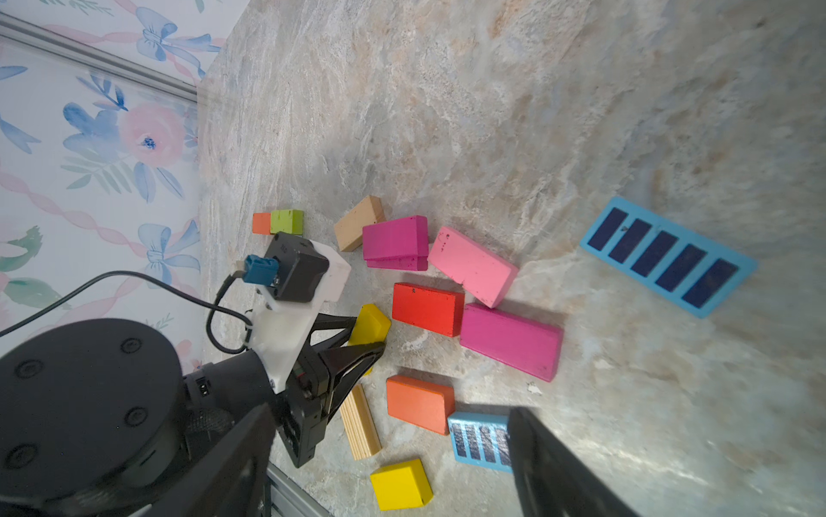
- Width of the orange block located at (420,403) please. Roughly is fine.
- Approximately 3 centimeters.
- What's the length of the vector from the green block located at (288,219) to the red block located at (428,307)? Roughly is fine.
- Approximately 23 centimeters.
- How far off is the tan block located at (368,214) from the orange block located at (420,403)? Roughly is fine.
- Approximately 16 centimeters.
